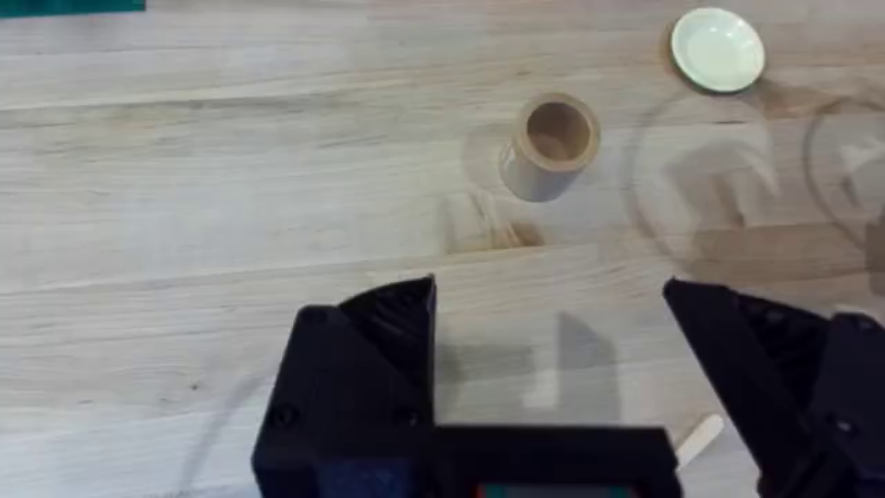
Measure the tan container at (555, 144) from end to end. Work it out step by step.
True size ≈ 7.6 cm
Edges: (532, 199), (572, 97)
Apparent size = sqrt((572 - 532)^2 + (199 - 97)^2) = 110 px
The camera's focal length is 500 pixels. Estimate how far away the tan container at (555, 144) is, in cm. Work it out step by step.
Distance = focal length * true size / apparent size = 500 * 7.6 / 110 = 34.5 cm
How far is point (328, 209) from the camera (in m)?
0.370
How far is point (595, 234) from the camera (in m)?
0.382
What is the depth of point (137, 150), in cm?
36.9
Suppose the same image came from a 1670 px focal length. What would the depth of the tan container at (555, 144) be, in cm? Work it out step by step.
Distance = focal length * true size / apparent size = 1670 * 7.6 / 110 = 115.4 cm
